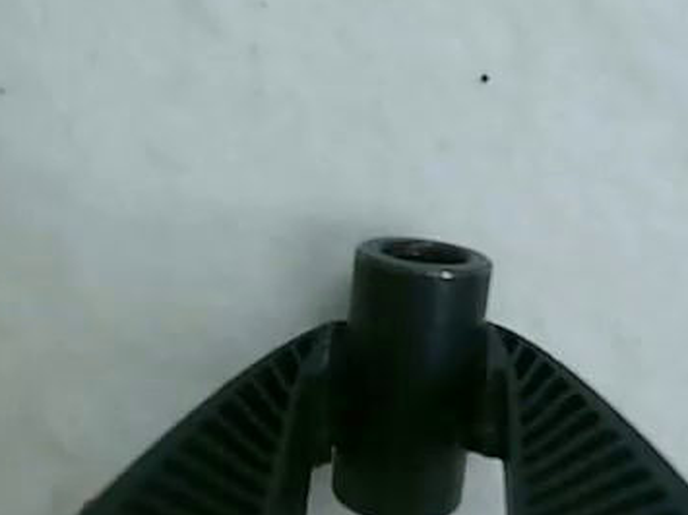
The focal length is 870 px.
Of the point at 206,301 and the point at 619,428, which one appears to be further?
the point at 206,301

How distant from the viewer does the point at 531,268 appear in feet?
0.417

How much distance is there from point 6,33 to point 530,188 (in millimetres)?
76

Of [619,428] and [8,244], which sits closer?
[619,428]

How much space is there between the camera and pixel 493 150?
126mm

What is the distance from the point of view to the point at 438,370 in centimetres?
11.5

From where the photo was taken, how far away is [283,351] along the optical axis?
0.119 meters

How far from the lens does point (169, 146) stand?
0.415 feet

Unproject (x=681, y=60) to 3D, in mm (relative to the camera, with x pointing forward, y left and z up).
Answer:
(124, -50, 29)

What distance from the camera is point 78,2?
4.94 inches

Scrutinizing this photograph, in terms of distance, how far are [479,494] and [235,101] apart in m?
0.068

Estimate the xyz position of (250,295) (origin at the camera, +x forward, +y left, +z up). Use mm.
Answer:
(128, 13, -5)

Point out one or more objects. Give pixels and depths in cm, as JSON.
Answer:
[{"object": "black sleeve", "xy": [415, 401], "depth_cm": 11.6}]

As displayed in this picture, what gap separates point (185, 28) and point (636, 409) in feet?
0.283

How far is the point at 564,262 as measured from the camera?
12.7 centimetres

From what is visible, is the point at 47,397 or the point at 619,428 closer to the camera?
the point at 619,428

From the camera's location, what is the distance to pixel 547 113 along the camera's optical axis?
0.411ft
